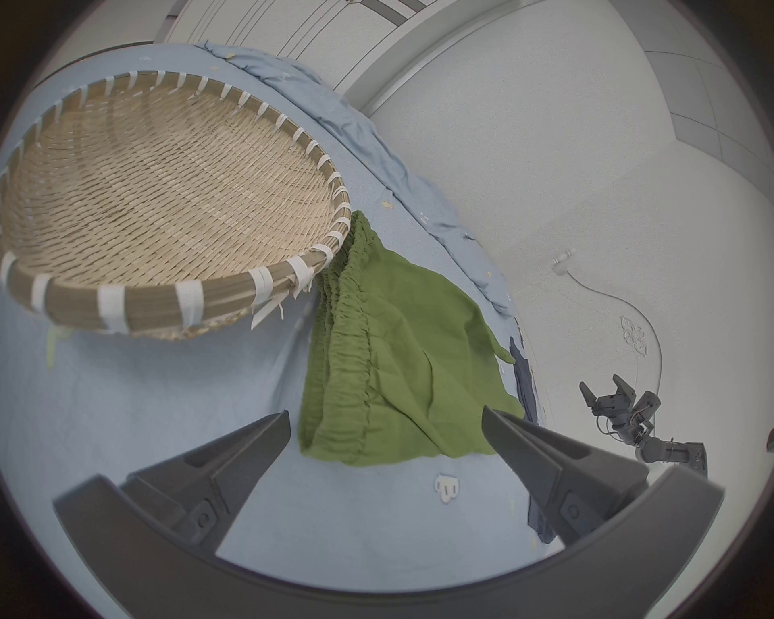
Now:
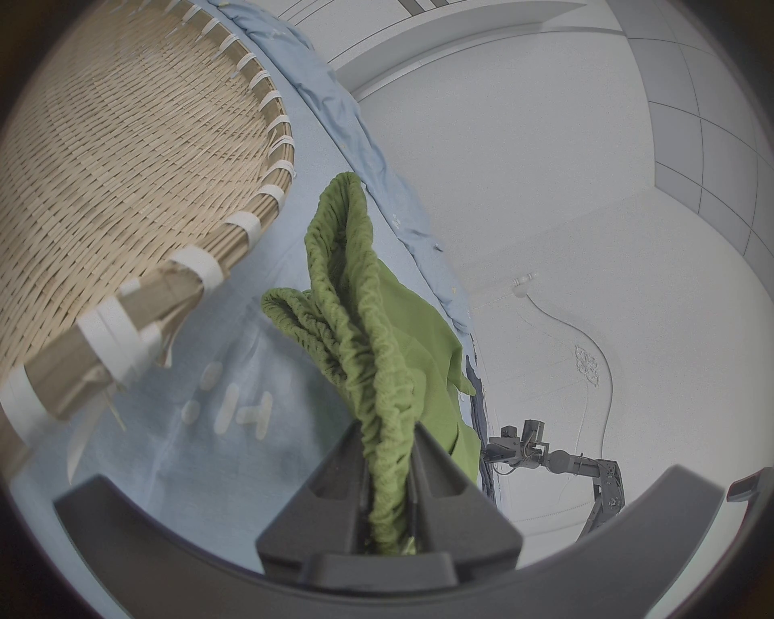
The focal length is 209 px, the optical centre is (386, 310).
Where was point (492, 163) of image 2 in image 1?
[510, 146]
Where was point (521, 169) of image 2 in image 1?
[541, 146]
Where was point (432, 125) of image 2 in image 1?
[445, 121]
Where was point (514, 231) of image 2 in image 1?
[547, 210]
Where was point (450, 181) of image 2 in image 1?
[473, 171]
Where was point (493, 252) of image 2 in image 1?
[529, 234]
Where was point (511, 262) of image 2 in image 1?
[548, 241]
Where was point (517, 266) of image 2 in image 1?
[554, 244]
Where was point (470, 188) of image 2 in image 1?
[494, 175]
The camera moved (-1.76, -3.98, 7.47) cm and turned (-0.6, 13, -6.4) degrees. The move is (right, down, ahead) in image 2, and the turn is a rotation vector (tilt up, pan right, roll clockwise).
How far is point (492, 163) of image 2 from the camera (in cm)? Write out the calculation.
Same point in image 1: (510, 146)
Lens distortion: too large to triangulate
Depth ≈ 120.1 cm
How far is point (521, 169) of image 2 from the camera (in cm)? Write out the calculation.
Same point in image 1: (541, 146)
Lens distortion: too large to triangulate
Depth ≈ 119.5 cm
